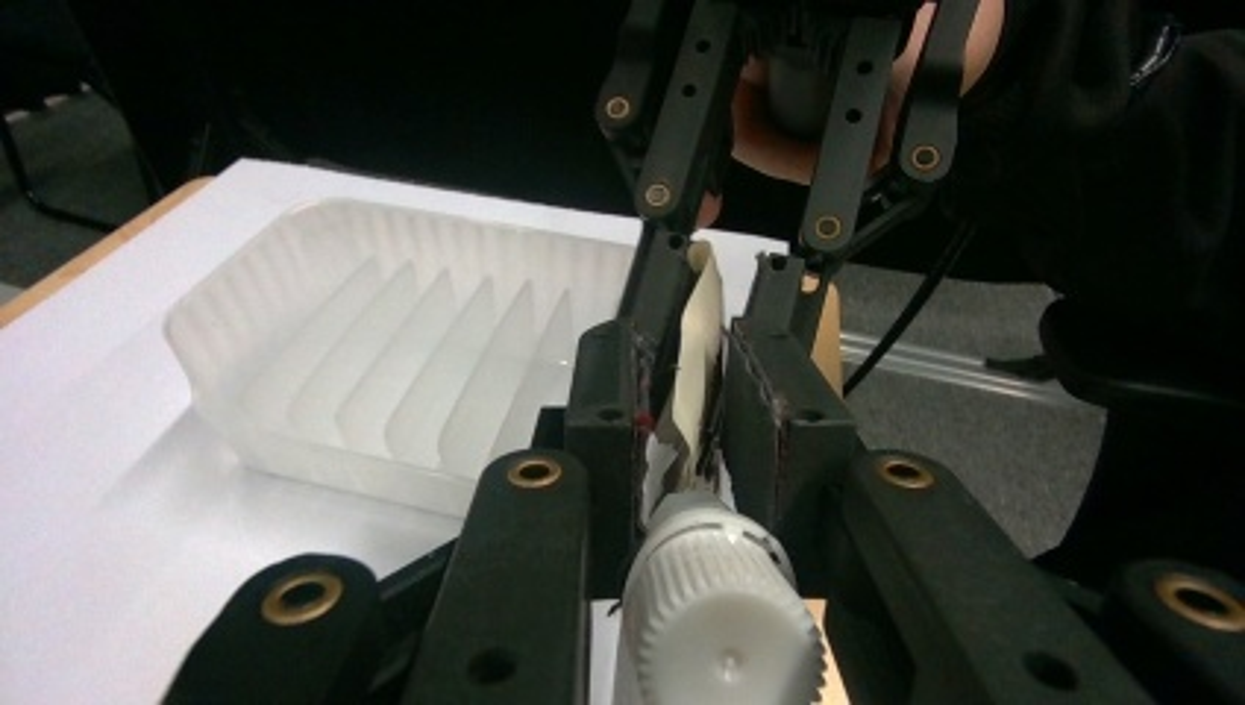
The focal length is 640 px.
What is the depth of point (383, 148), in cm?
127.8
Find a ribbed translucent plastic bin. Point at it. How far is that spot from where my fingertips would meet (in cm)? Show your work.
Where the fingertips would meet: pixel (677, 395), depth ≈ 11.4 cm
Ribbed translucent plastic bin: pixel (374, 339), depth ≈ 33.4 cm
Ahead = object depth - fingertip depth = 33.4 - 11.4 = 22.0 cm
Right of the fingertips ≈ -14.0 cm
Down from the fingertips ≈ -1.5 cm
Total distance = sqrt(ahead^2 + right^2 + down^2) = sqrt(22.0^2 + (-14.0)^2 + (-1.5)^2) = 26.1 cm
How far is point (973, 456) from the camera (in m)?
1.167
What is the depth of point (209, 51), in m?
1.201
